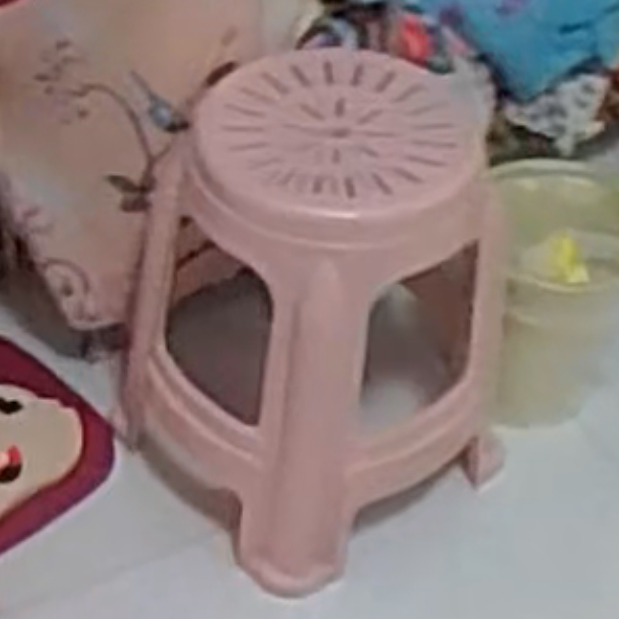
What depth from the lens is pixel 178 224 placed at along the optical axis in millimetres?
1580

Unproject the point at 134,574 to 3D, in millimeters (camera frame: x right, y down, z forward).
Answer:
(-187, 285, 1581)

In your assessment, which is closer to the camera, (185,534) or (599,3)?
(185,534)

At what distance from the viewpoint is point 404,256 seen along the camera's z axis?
4.606ft

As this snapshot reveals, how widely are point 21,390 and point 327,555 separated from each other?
1.362 ft

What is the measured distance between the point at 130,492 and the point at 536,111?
0.735 metres

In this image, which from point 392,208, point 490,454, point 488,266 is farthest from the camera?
point 490,454

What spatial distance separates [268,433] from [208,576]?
0.185 m

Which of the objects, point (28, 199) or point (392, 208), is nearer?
point (392, 208)

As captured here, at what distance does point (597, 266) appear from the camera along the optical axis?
1755mm

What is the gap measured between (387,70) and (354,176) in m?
0.187

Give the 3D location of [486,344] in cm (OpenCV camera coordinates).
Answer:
(18.5, 3.7, 159.9)

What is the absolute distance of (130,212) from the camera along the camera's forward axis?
5.250ft

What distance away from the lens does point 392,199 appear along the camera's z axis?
1386 mm

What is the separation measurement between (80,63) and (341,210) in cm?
33.1

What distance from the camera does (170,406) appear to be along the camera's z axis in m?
1.603

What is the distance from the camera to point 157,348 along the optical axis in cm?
160.7

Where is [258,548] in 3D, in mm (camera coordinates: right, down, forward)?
(-56, 261, 1613)

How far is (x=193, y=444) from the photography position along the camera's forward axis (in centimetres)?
161.0

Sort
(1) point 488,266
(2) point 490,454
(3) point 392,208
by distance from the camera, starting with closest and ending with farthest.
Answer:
(3) point 392,208 → (1) point 488,266 → (2) point 490,454

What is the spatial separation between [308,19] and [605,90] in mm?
471

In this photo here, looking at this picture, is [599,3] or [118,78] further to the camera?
[599,3]

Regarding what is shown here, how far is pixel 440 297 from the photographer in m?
1.710
